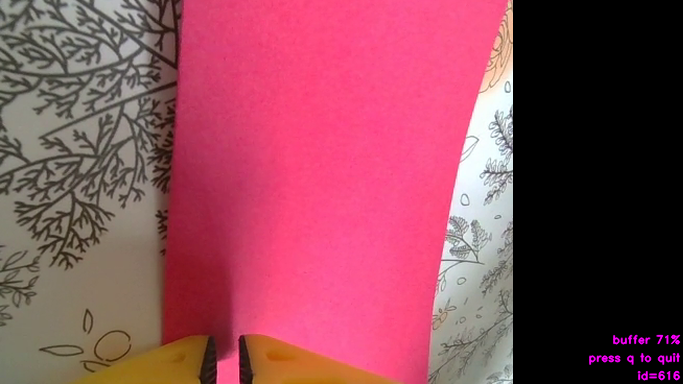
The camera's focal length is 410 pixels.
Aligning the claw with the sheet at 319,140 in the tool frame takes 0.020 m right and 0.045 m up.
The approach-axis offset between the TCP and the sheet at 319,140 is 0.017 m.
